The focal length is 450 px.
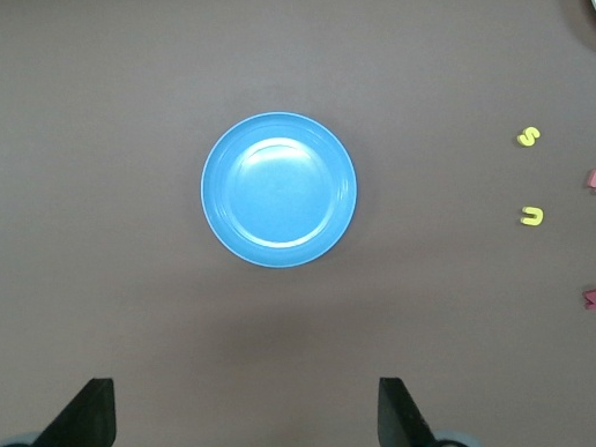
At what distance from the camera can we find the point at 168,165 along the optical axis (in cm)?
58.2

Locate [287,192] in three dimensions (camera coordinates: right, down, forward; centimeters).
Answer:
(-1.5, -4.1, 58.4)

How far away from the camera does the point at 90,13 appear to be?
55.6 centimetres

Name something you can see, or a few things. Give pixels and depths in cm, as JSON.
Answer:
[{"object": "blue plate", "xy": [278, 190], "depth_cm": 58.4}]

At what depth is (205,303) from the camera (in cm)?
60.5

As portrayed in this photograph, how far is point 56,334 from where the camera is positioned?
60.5cm

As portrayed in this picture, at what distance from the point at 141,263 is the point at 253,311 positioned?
16.5cm

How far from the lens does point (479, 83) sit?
0.580 m

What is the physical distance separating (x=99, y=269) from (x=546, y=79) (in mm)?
637

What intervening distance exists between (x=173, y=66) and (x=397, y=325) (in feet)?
1.487

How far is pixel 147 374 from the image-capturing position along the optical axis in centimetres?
61.5

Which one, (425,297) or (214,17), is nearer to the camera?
(214,17)

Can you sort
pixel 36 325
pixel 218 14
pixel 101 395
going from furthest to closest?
pixel 36 325
pixel 218 14
pixel 101 395

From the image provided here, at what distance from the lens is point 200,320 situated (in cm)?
60.8

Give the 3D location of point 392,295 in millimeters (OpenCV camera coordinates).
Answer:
(126, 96, 610)

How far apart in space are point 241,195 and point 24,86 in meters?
0.320

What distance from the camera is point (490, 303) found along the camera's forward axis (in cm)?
61.5

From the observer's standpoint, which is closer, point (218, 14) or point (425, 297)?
point (218, 14)
